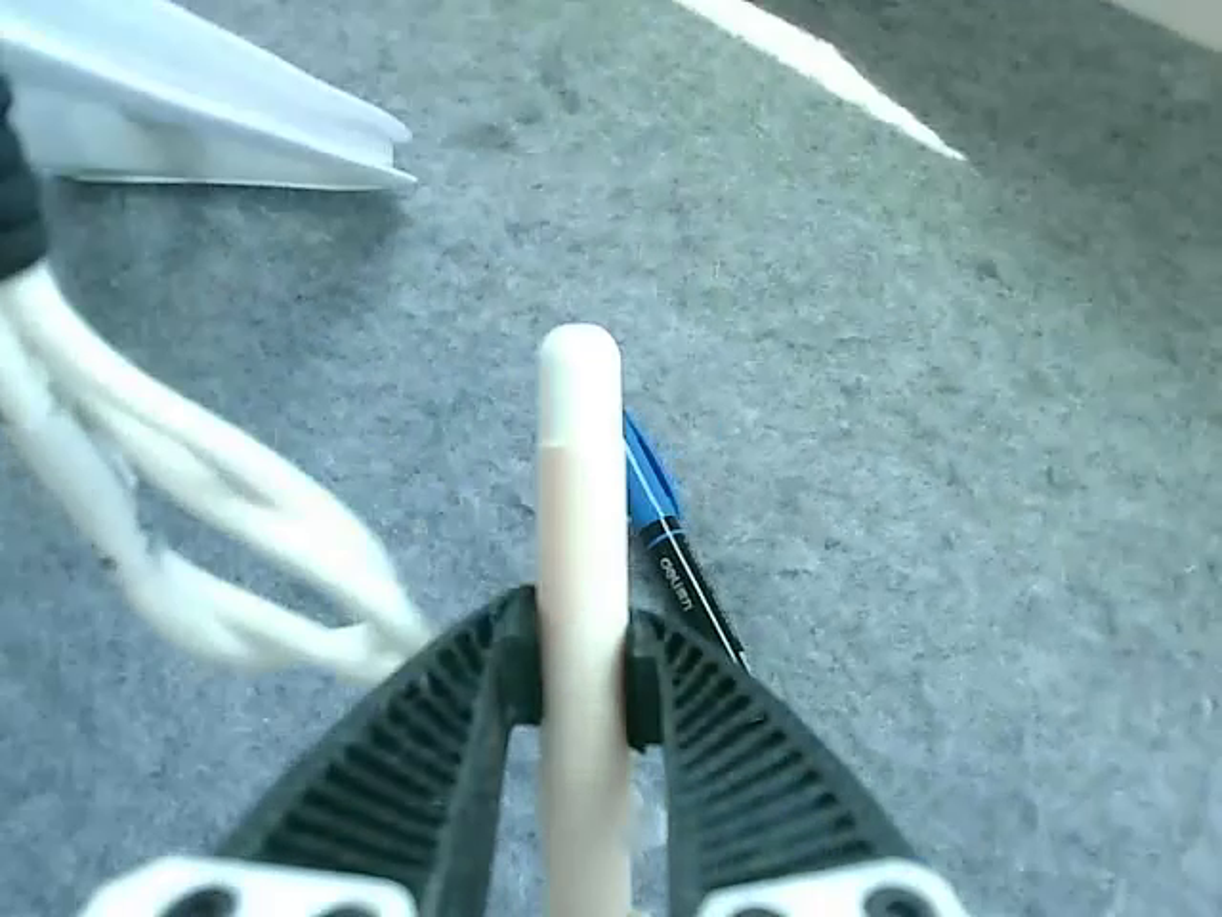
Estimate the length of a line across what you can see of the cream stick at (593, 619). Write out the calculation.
True size ≈ 1.2 cm
Edge pixels: (541, 620), (627, 619)
Size in the image = sqrt((627 - 541)^2 + (620 - 619)^2) = 86 px
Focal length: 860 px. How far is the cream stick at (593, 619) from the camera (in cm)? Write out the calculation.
Depth = focal length * true size / size in the image = 860 * 1.2 / 86 = 12.0 cm
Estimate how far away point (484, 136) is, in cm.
30.2
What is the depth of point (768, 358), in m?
0.263
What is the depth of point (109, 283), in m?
0.273
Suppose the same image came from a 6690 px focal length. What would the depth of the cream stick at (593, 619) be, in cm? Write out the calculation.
Depth = focal length * true size / size in the image = 6690 * 1.2 / 86 = 93.3 cm
